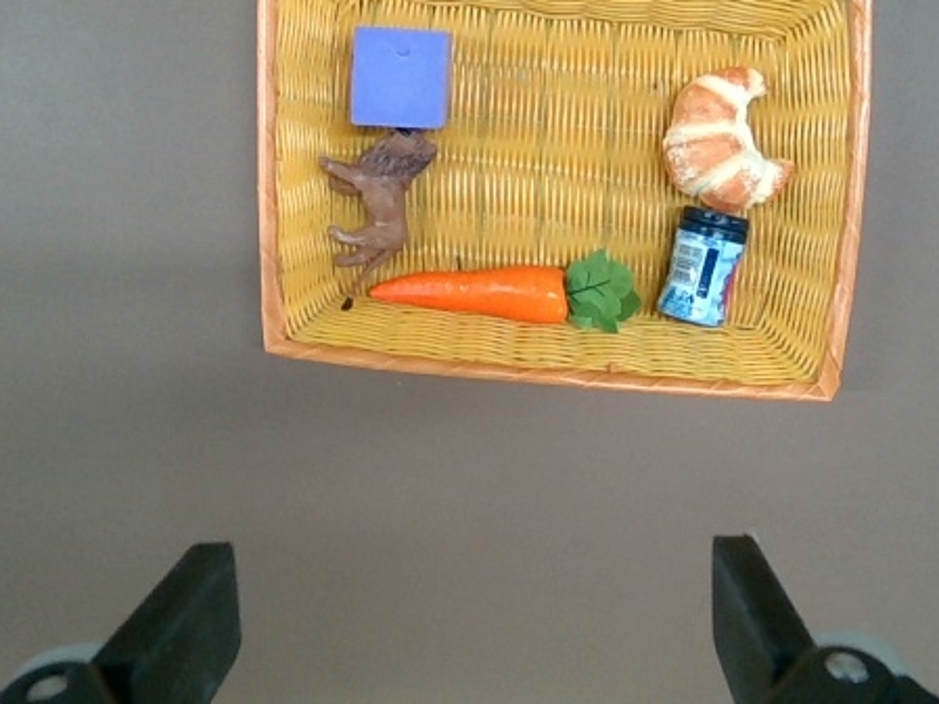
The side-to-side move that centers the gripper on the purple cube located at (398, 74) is 70 mm to the left.
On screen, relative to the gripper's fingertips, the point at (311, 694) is lower.
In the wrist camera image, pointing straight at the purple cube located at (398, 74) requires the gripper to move up.
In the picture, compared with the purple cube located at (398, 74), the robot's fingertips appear lower.
